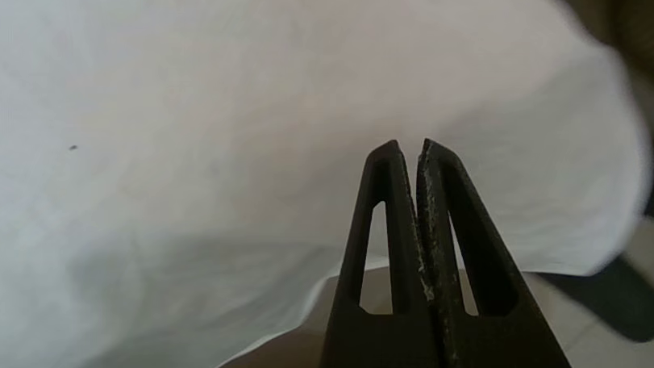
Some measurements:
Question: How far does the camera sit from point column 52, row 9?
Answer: It's roughly 17.1 cm from the lens.

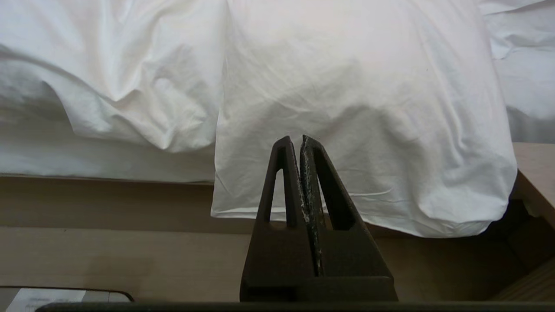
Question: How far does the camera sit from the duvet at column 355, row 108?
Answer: It's roughly 31.2 cm from the lens.

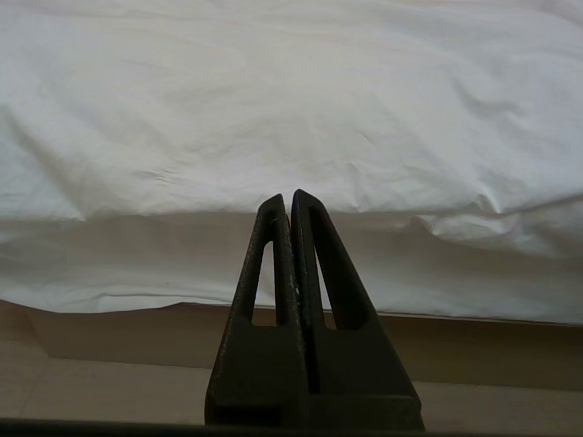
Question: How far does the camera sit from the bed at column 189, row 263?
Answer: It's roughly 52.3 cm from the lens.

